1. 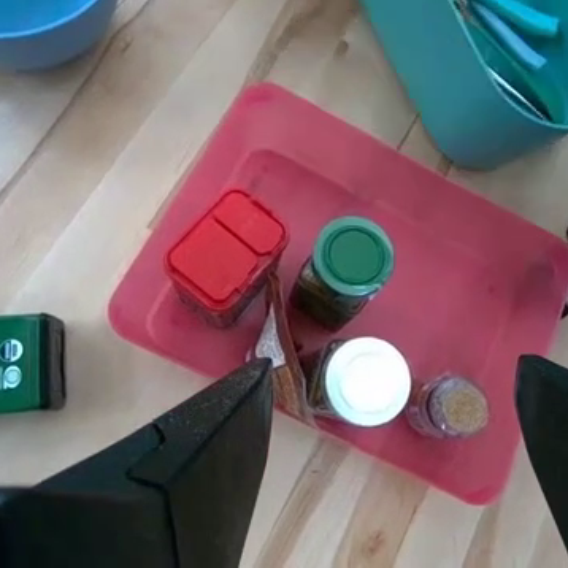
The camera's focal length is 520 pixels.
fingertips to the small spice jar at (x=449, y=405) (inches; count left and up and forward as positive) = (-2, -5, 7)
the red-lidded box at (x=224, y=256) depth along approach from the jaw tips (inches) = 7
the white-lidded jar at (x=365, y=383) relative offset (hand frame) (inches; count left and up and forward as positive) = (0, -3, 5)
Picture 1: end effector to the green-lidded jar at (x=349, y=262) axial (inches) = 6
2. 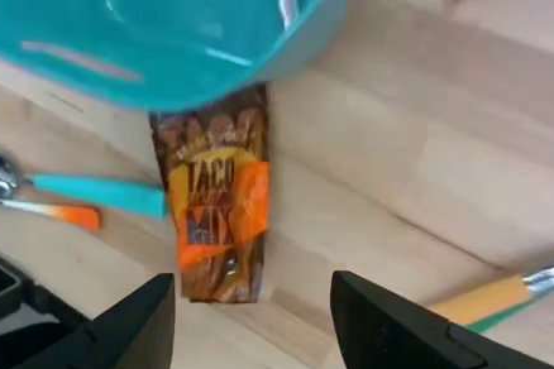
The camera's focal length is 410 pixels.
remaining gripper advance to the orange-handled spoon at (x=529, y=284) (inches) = 3
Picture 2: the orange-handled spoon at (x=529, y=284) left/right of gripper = right
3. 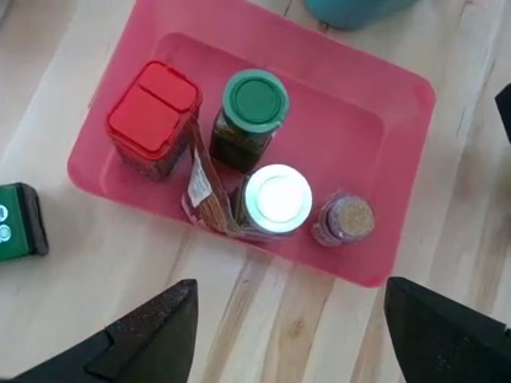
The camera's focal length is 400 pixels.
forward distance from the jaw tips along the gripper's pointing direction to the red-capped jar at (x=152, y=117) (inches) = 7
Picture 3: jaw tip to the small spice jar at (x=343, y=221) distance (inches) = 9
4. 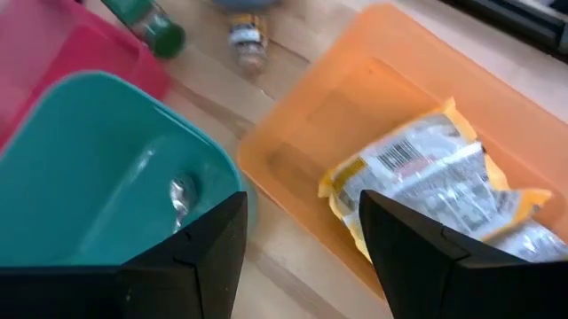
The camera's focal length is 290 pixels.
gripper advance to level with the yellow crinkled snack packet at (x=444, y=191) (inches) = 4
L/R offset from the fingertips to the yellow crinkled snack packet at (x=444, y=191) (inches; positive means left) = -4
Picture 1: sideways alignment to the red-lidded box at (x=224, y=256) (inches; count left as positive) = 3
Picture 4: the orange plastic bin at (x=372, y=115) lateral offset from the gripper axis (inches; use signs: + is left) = -3
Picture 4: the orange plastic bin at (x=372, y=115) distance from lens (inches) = 12
